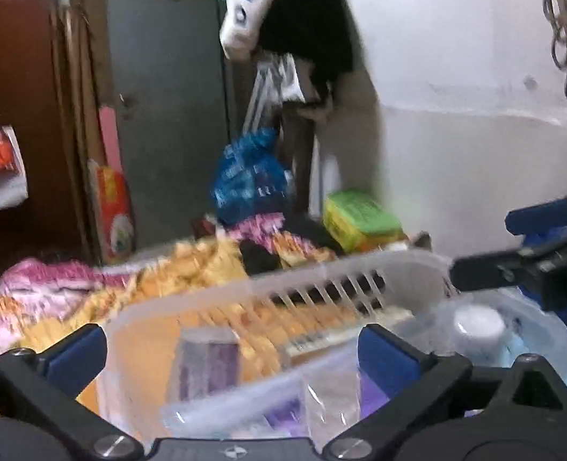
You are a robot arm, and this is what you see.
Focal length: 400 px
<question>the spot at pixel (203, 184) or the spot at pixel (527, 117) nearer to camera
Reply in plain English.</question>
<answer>It looks like the spot at pixel (527, 117) is nearer.</answer>
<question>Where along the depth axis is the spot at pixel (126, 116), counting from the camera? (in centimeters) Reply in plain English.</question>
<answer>Maybe 229 cm.</answer>
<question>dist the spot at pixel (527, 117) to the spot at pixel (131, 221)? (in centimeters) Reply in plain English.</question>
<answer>About 227 cm.</answer>
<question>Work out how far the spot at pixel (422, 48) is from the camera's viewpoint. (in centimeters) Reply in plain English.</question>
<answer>Somewhere near 100 cm.</answer>
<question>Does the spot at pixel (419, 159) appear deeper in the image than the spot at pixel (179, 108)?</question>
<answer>no</answer>
